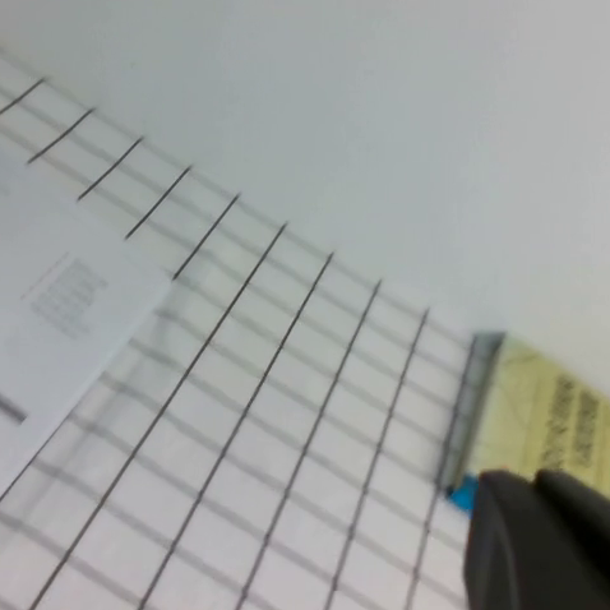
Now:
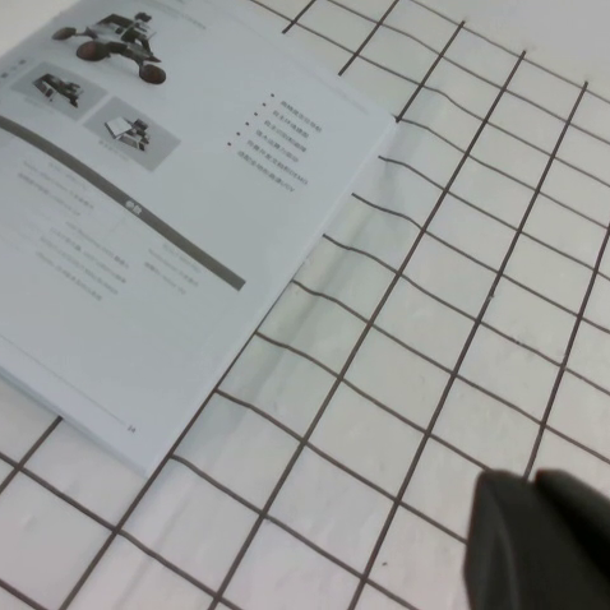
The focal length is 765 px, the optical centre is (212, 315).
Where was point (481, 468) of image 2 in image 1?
[212, 582]
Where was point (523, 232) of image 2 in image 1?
[267, 380]
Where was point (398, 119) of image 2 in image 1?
[174, 278]
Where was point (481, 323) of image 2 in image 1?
[225, 456]
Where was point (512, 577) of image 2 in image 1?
on the gripper
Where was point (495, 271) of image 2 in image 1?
[240, 412]
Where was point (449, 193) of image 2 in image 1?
[210, 345]
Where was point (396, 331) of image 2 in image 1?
[154, 461]
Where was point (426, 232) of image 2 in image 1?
[187, 378]
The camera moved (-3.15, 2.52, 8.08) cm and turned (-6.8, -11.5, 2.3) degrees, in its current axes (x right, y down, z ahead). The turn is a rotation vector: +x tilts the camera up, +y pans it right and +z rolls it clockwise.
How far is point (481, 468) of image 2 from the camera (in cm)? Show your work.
Match in image 1: (212, 582)
Lens distortion: small
Without the rotation = (212, 582) rotated by (6.8, 11.5, -2.3) degrees = (374, 485)
Disparity in x = 374 - 481 = -107 px
Pixels from centre = 374 - 212 = 162 px
Depth = (focal length × move right - pixels from centre × move ahead) / disparity = (765 × (-3.15) - 162 × 8.08) / (-107) = (-2409.75 - 1308.96) / (-107) = -3718.71 / (-107) = 34.8 cm
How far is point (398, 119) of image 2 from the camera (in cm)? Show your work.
Match in image 1: (174, 278)
Lens distortion: small
Without the rotation = (174, 278) rotated by (6.8, 11.5, -2.3) degrees = (326, 183)
Disparity in x = 326 - 398 = -72 px
Pixels from centre = 326 - 212 = 114 px
Depth = (focal length × move right - pixels from centre × move ahead) / disparity = (765 × (-3.15) - 114 × 8.08) / (-72) = (-2409.75 - 921.12) / (-72) = -3330.87 / (-72) = 46.3 cm
